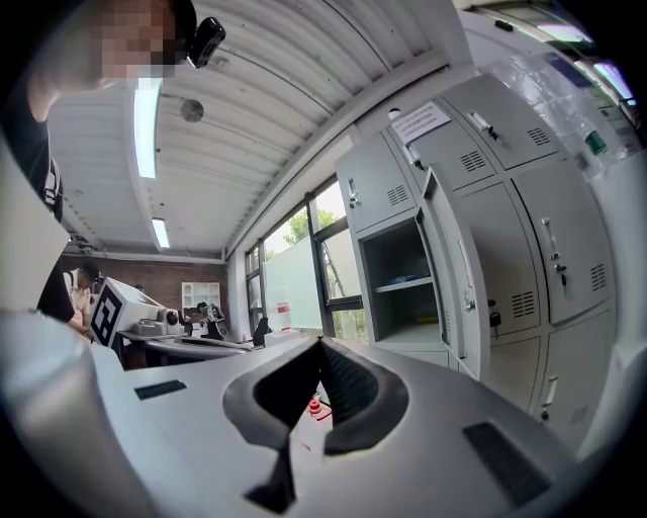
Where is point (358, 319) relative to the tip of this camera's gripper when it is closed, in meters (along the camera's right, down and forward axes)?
(0.362, 0.551, 1.388)

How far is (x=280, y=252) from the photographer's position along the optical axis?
98.88 inches

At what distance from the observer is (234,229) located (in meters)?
3.04

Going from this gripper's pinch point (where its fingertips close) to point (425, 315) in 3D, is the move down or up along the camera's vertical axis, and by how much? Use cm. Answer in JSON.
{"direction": "down", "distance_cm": 25.2}

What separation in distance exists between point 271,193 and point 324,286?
1.51 m

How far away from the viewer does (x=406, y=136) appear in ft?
1.53

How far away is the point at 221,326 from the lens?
2809mm

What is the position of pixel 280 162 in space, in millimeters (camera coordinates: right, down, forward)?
(-572, -1294, 1763)

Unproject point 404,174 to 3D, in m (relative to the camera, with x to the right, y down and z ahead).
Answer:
(0.301, -0.321, 0.484)

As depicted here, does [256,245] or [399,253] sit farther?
[256,245]

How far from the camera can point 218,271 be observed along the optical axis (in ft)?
12.24

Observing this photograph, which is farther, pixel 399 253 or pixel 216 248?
pixel 216 248

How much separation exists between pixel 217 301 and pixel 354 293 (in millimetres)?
3764

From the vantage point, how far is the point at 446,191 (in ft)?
0.72

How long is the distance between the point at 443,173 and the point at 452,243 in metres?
0.14

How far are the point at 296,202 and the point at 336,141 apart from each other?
107.9cm

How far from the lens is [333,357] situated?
3.57 inches

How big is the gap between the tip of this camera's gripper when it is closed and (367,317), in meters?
0.52

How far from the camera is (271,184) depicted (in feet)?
6.69

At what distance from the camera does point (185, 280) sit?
10.062ft

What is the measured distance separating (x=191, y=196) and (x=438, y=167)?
286.4 cm

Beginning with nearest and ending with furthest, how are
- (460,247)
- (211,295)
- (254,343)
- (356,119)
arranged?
(460,247) → (356,119) → (254,343) → (211,295)

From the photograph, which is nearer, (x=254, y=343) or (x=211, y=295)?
(x=254, y=343)

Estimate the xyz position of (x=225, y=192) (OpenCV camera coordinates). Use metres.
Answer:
(-1.504, -1.043, 1.990)

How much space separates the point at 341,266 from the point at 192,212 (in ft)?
8.91

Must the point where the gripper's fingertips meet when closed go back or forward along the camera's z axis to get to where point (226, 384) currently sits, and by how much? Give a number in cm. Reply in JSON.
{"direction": "back", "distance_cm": 6.5}

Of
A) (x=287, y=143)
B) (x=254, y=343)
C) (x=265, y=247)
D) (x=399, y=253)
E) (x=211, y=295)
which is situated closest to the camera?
(x=399, y=253)
